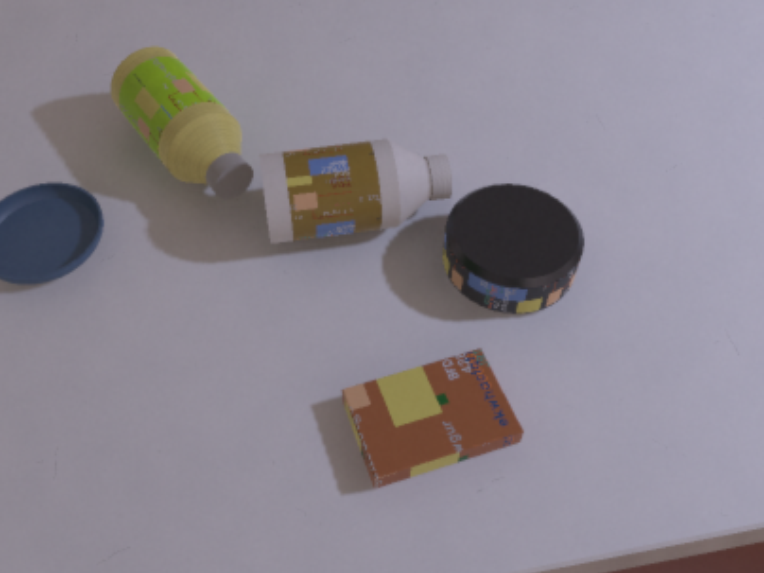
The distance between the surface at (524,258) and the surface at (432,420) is 11.6 centimetres.
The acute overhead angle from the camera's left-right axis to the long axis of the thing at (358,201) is 10 deg.
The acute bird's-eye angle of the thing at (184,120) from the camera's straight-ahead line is 39 deg.
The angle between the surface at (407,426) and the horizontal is 0 deg.
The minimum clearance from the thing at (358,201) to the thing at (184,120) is 0.6 centimetres.
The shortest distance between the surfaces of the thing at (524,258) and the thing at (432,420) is 3.5 centimetres.
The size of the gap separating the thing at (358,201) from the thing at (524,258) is 0.8 centimetres.
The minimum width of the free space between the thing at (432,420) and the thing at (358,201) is 9.9 centimetres.
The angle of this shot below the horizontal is 54 deg.
